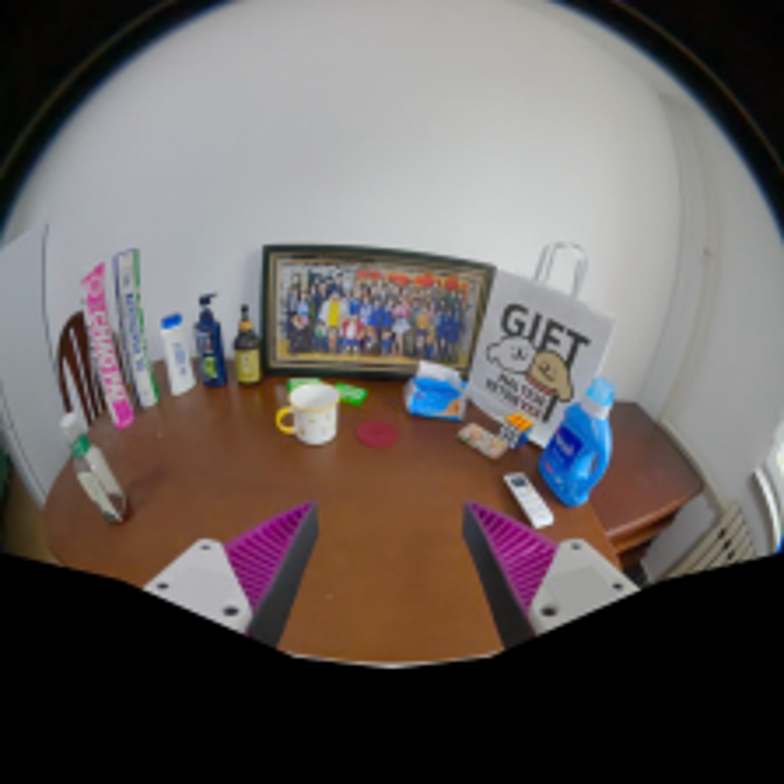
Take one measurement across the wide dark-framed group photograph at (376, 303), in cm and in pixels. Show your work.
Physical span ≈ 32.8 cm
Edges: (374, 376), (378, 250)
Apparent span = √((378 − 374)² + (376 − 250)²) = 126 px
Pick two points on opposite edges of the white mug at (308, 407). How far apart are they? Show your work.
Physical span ≈ 11.1 cm
Edges: (308, 386), (308, 442)
Apparent span = 442 − 386 = 56 px
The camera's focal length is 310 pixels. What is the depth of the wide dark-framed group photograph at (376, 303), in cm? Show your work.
Distance from the camera = focal length × physical span ÷ apparent span = 310 × 32.8 ÷ 126 = 80.7 cm
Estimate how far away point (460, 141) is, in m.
0.594
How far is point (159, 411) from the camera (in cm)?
57.0
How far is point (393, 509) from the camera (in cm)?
47.1
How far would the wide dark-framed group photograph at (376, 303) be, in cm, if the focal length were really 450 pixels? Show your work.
Distance from the camera = focal length × physical span ÷ apparent span = 450 × 32.8 ÷ 126 = 117.1 cm
